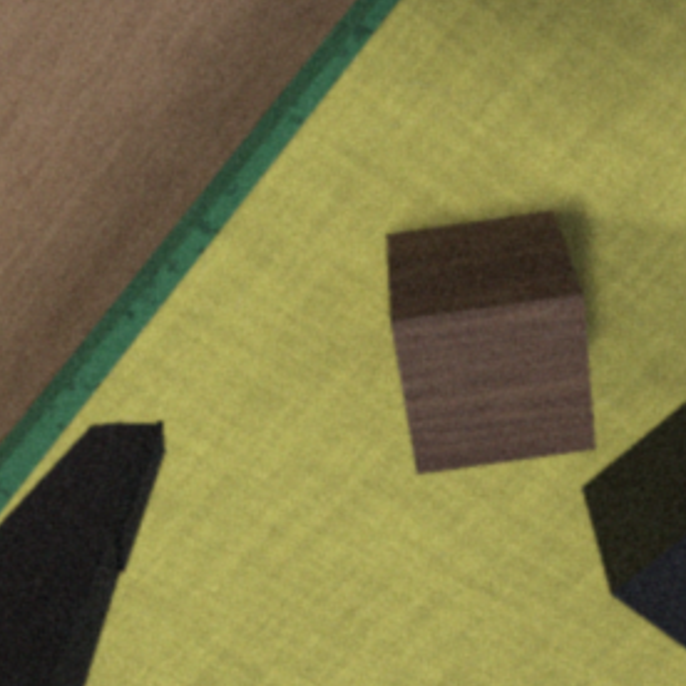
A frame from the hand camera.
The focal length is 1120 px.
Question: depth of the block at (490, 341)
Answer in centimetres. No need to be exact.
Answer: roughly 24 centimetres

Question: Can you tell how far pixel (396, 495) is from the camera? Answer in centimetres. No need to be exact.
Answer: roughly 31 centimetres

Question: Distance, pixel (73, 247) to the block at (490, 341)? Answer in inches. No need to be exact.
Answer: roughly 43 inches

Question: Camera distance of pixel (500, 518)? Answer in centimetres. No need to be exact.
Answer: roughly 31 centimetres

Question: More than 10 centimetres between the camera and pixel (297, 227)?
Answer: yes

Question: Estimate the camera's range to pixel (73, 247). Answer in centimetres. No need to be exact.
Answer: roughly 126 centimetres

